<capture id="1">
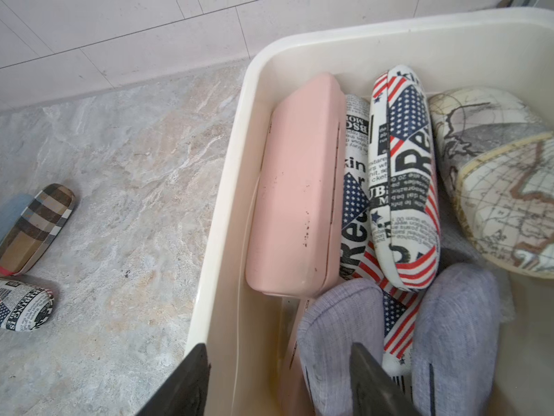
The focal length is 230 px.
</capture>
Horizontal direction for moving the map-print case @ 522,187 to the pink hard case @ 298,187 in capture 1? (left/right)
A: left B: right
A
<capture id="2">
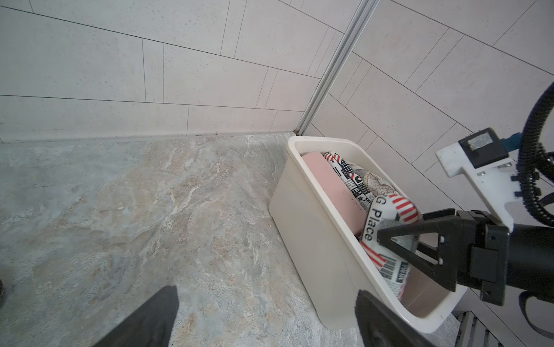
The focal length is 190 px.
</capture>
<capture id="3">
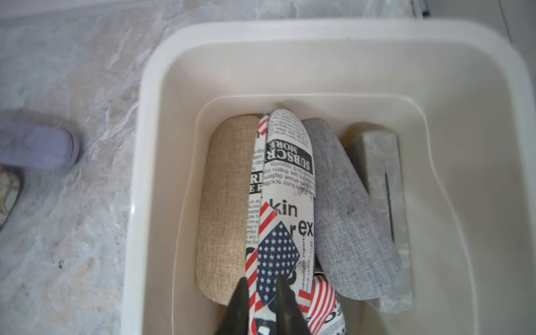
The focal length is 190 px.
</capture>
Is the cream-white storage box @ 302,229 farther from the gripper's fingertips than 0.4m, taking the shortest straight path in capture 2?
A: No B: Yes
A
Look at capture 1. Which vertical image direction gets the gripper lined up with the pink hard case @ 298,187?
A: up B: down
A
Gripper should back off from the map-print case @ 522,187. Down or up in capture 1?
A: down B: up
A
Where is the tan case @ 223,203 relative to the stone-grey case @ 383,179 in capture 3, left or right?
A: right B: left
B
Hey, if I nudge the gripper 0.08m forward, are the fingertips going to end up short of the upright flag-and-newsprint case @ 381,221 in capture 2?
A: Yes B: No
A
